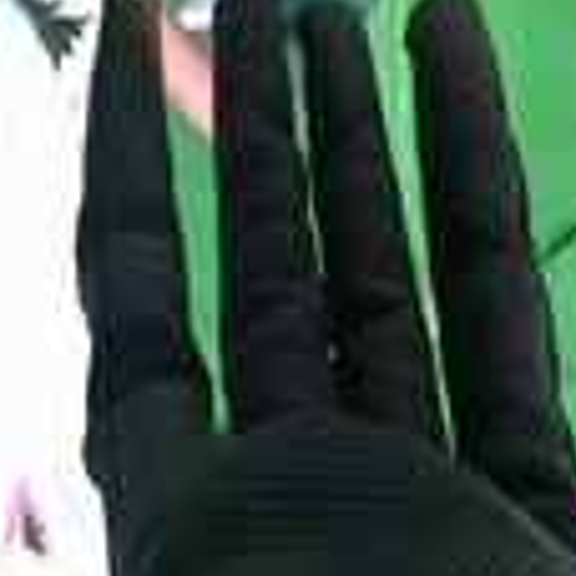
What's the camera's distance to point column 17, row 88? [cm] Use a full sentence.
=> Point column 17, row 88 lies at roughly 28.4 cm from the camera.
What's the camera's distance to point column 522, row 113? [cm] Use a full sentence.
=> Point column 522, row 113 lies at roughly 147.1 cm from the camera.
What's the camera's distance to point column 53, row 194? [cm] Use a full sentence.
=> Point column 53, row 194 lies at roughly 31.6 cm from the camera.
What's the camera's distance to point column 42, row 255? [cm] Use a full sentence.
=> Point column 42, row 255 lies at roughly 30.3 cm from the camera.
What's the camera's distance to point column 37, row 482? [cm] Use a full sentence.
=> Point column 37, row 482 lies at roughly 28.9 cm from the camera.
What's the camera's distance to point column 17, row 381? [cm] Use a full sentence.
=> Point column 17, row 381 lies at roughly 27.4 cm from the camera.
